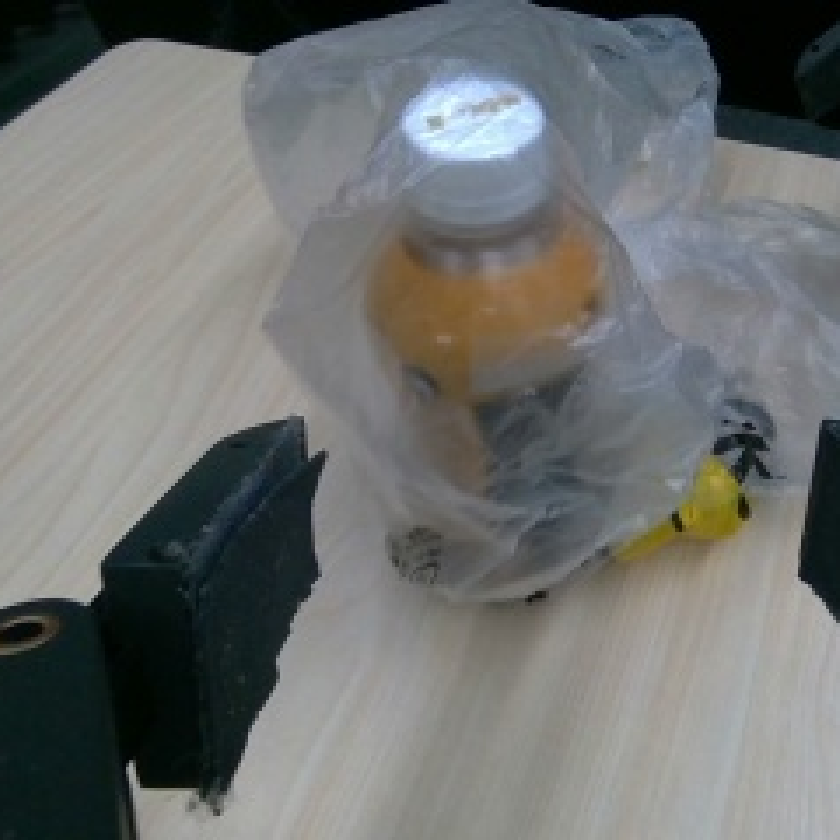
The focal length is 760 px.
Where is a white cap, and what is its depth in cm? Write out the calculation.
Position in the image: (474, 117)
Endpoints: (465, 74), (487, 227)
Span in the image = √((487 - 465)² + (227 - 74)²) = 155 px
Real span ≈ 3.2 cm
Distance = focal length · real span / span in the image = 760 · 3.2 / 155 = 15.7 cm
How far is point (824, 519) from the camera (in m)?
0.095
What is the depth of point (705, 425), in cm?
19.5
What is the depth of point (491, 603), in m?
0.265
